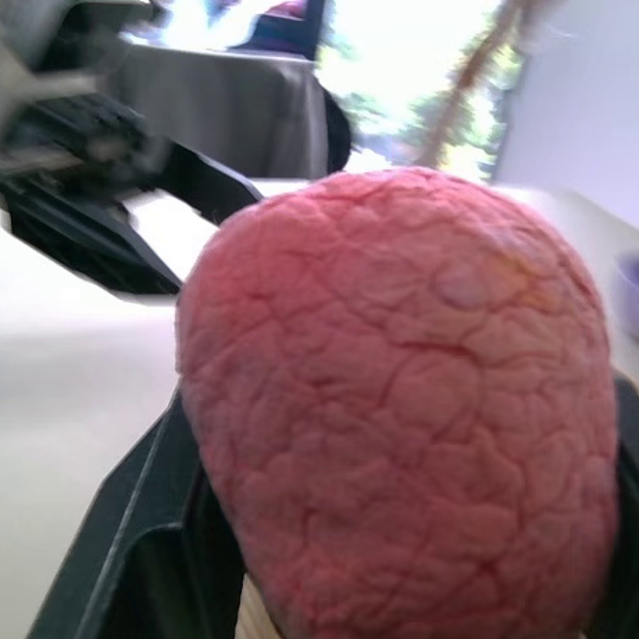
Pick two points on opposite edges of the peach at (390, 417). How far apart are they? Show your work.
True size ≈ 4.9 cm
Opposite edges: (188, 417), (616, 417)
Size in pixels = 616 − 188 = 428 px
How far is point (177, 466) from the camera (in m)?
0.063
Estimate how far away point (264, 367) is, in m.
0.057
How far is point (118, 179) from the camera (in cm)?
19.7
